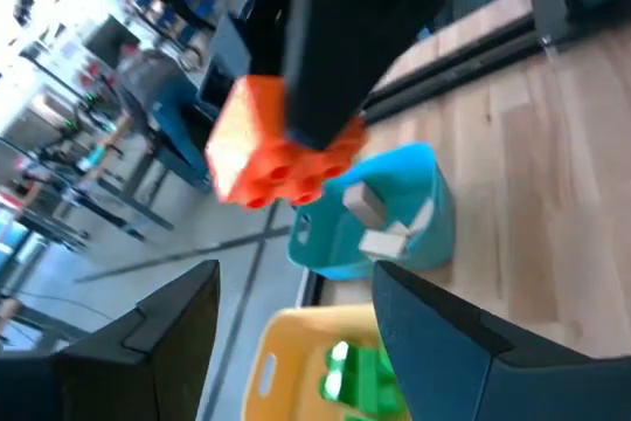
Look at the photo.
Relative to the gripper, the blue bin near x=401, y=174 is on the right.
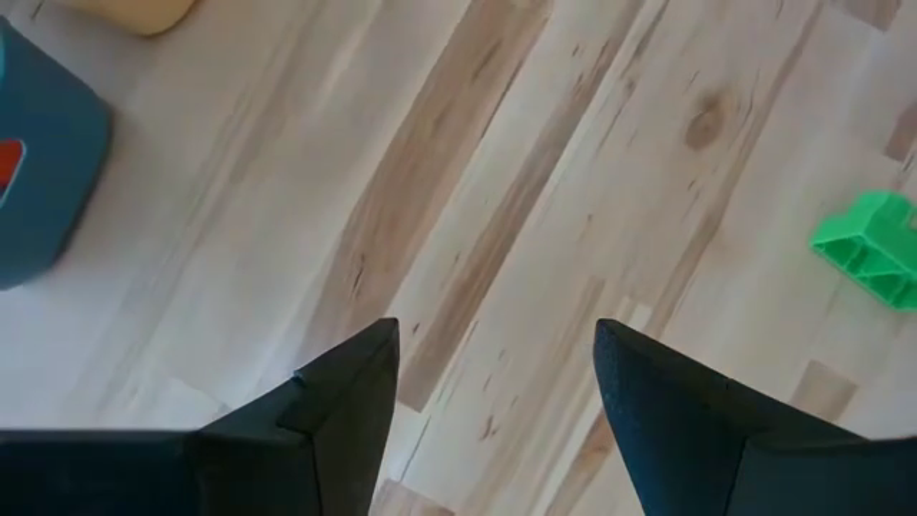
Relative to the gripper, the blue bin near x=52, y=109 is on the left.
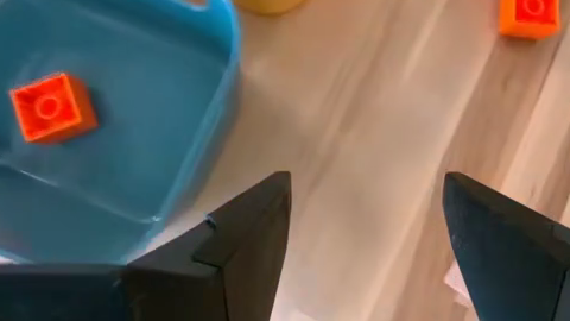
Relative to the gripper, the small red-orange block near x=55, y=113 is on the left.
